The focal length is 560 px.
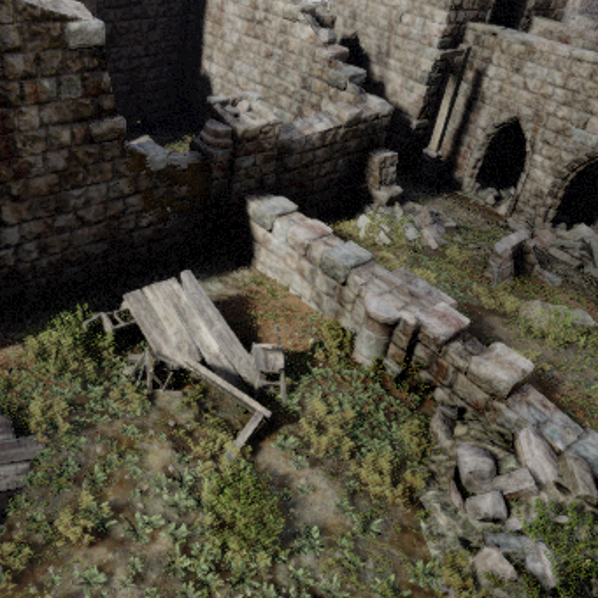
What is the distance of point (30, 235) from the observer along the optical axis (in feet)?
34.1

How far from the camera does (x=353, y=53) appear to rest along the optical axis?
22.7m

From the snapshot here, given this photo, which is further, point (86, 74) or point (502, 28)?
point (502, 28)

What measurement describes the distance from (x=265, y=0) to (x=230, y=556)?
52.4 ft

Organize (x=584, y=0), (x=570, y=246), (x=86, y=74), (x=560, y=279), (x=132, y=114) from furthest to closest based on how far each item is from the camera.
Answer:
(x=584, y=0) > (x=132, y=114) > (x=570, y=246) > (x=560, y=279) > (x=86, y=74)

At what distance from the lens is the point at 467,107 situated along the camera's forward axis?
19837 millimetres

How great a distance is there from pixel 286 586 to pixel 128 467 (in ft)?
8.99

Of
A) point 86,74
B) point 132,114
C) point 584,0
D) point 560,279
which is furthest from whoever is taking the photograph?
point 584,0

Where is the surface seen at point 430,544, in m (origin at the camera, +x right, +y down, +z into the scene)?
(1.66, 3.21, 8.69)

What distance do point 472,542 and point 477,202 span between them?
46.6ft

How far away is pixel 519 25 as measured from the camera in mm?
20379

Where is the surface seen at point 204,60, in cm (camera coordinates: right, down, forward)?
(-360, -925, 2039)

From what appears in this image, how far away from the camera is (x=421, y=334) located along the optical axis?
10863 mm

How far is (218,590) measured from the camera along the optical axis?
764cm

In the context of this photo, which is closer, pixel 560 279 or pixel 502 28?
pixel 560 279

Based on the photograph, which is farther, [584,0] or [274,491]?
[584,0]

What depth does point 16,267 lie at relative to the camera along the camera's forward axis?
10600mm

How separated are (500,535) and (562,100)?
13406 millimetres

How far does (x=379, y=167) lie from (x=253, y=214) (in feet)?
16.7

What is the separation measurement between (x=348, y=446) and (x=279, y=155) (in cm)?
745

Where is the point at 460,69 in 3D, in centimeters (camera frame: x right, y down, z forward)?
(506, -735, 1805)

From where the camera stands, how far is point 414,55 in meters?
19.5

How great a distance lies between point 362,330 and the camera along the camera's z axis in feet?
37.1
